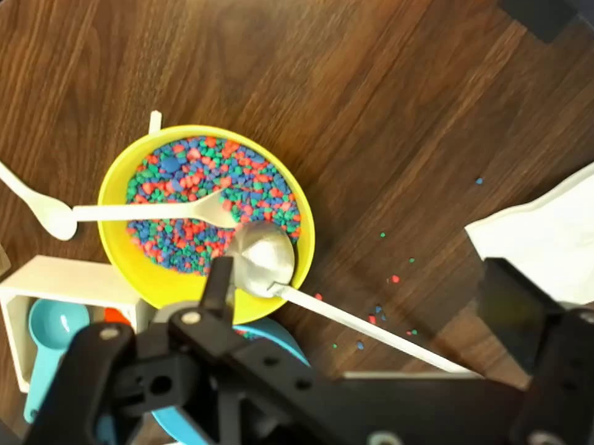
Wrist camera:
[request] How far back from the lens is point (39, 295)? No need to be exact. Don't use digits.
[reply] Forty-one centimetres.
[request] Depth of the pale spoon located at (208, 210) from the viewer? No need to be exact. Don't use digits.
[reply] Thirty-eight centimetres.
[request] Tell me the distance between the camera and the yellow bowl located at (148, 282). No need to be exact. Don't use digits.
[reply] Forty centimetres.
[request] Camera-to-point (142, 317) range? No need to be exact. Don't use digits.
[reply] Forty-one centimetres.
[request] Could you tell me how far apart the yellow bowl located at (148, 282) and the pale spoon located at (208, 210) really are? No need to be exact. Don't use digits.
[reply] Nine centimetres.
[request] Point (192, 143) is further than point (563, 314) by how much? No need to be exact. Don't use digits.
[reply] Twenty-three centimetres.
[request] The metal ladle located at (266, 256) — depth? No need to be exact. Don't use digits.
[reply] Thirty-six centimetres.
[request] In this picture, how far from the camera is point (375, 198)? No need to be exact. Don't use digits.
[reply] Forty centimetres.
